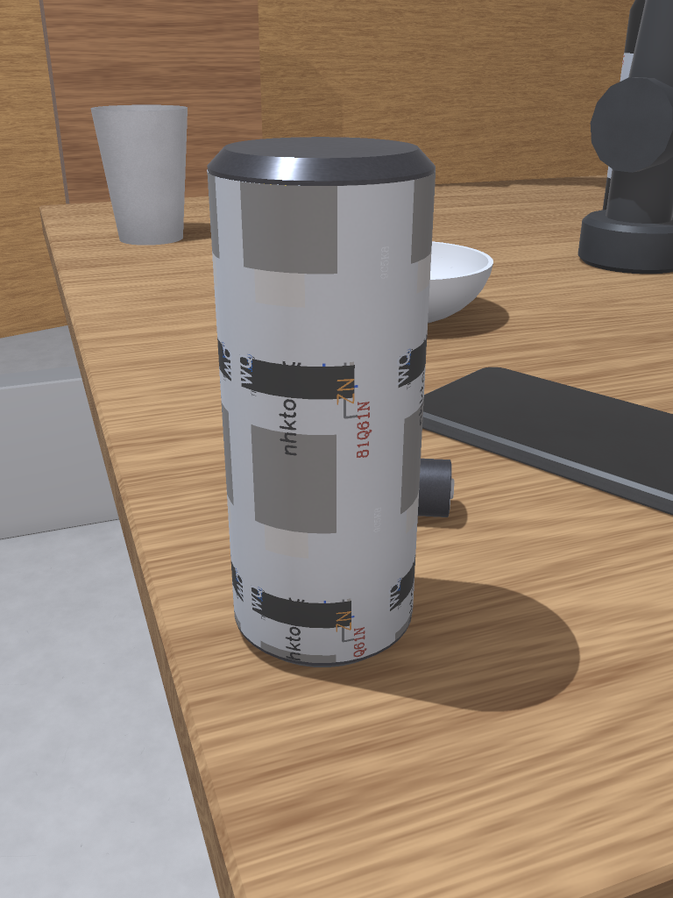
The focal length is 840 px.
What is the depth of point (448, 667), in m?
0.23
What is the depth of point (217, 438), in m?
0.37
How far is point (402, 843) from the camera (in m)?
0.18
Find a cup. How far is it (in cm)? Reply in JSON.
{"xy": [145, 169], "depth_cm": 68.9}
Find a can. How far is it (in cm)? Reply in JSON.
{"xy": [322, 386], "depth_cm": 19.1}
